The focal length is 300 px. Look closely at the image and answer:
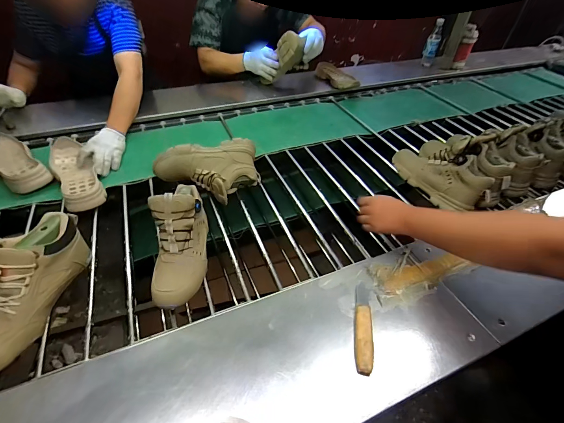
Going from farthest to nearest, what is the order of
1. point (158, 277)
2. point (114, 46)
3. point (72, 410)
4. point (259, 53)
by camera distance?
point (259, 53) > point (114, 46) > point (158, 277) > point (72, 410)

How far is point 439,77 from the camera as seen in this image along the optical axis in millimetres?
1490

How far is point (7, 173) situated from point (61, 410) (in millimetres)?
650

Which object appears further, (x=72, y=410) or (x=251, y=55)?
(x=251, y=55)

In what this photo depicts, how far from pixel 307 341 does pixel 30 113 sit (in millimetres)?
1250

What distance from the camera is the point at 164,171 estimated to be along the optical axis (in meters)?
0.78

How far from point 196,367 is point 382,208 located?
0.45 m

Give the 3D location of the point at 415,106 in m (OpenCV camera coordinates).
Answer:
(0.568, -0.444, 1.283)

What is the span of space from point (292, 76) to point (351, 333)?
4.768 ft

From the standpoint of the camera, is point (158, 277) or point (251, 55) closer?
point (158, 277)

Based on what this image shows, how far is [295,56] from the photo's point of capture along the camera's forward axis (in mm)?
1141

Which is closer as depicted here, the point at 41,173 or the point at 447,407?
the point at 41,173

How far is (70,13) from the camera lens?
952 millimetres

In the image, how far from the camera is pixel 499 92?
54.61 inches

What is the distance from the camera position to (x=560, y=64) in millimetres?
1615

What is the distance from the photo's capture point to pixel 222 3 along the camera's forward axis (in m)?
1.31

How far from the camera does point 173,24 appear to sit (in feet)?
6.75

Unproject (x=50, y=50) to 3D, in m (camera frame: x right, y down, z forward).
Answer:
(-0.848, -0.591, 1.107)

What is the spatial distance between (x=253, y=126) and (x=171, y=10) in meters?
1.49

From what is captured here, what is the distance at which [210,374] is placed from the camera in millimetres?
456

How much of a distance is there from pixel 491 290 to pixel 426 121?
2.609 ft

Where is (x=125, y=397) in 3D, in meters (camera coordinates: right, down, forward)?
(-0.222, 0.264, 0.428)

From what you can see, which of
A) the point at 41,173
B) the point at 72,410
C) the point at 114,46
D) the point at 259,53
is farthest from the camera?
the point at 259,53
